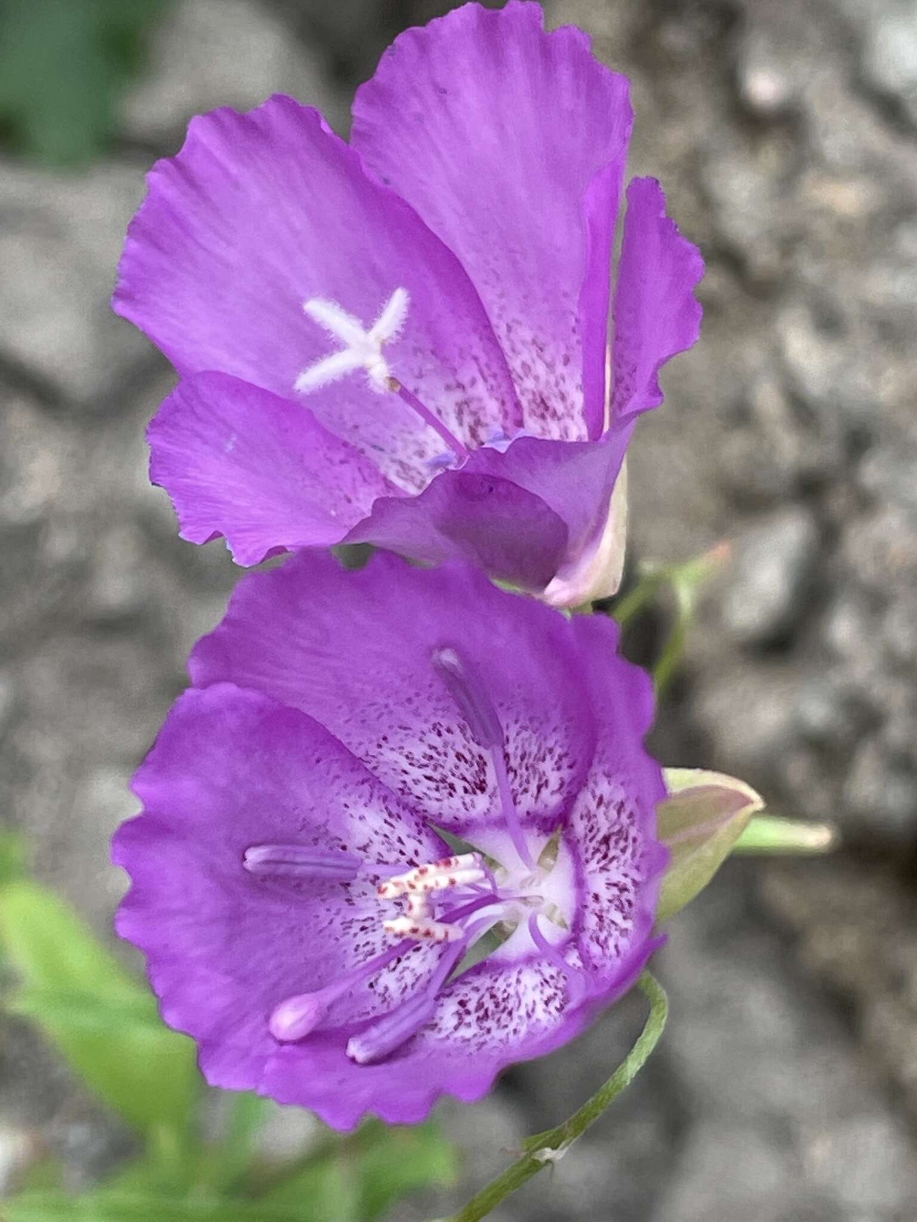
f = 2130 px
Query: Estimate the camera's range to the green sepal seen at column 699, row 830.
Result: Roughly 13.1 cm
Query: If you measured the stamen seen at column 482, row 732 with a tape, what would you get along its longest side?
Result: Roughly 1.5 cm
Query: Can you tell whether the purple flower seen at column 393, row 835 is broader than 2 cm?
Result: Yes
Query: Width of the stamen seen at column 482, row 732 please.
Result: Roughly 0.2 cm
